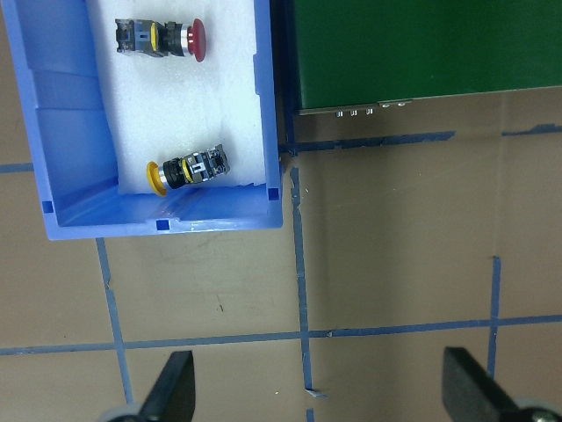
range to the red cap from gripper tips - 32.9 centimetres
